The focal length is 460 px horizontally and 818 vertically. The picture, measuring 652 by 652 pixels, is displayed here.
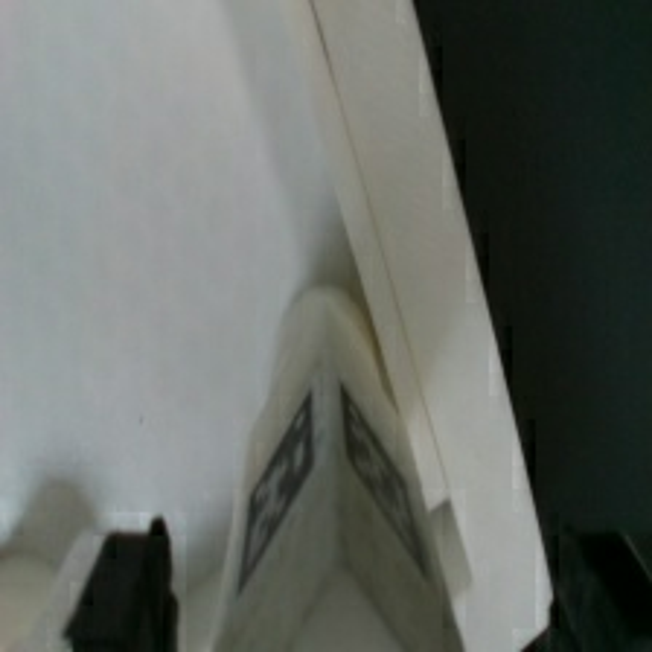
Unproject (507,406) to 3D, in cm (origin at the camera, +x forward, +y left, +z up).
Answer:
(12.2, -4.7, -1.3)

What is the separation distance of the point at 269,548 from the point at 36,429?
117mm

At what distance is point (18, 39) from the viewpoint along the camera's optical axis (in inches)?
5.02

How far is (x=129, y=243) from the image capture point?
0.139 meters

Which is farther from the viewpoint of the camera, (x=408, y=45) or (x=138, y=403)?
(x=138, y=403)

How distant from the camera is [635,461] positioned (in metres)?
0.159

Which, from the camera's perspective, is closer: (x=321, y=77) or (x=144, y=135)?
(x=321, y=77)

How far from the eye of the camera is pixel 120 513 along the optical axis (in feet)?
0.509

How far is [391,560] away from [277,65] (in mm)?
90

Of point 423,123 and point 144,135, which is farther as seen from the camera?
point 144,135

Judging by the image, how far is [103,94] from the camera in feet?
0.432

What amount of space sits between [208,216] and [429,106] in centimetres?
6.8

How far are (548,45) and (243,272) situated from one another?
99 millimetres

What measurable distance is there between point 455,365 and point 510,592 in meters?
0.043

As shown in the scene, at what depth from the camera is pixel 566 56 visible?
0.136 meters

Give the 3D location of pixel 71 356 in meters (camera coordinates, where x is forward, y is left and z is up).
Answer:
(0.145, 0.081, -0.006)

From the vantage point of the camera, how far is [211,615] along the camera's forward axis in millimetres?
162

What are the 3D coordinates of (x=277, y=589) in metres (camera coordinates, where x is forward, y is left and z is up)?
(0.068, 0.008, -0.022)

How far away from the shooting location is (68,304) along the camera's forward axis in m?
0.142

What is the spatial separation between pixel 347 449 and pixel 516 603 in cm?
8.0

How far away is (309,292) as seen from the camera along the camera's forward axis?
144 millimetres
